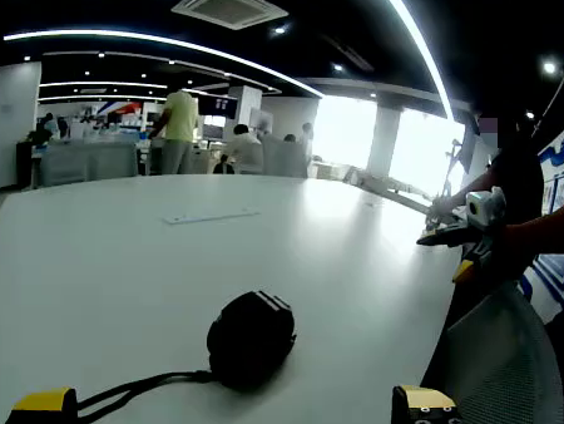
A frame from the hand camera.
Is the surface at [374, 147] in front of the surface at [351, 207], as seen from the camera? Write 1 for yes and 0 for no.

0

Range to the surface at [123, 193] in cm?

77

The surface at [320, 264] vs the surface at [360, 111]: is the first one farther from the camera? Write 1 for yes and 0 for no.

0

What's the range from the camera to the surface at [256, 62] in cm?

498

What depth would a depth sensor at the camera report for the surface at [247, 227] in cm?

66

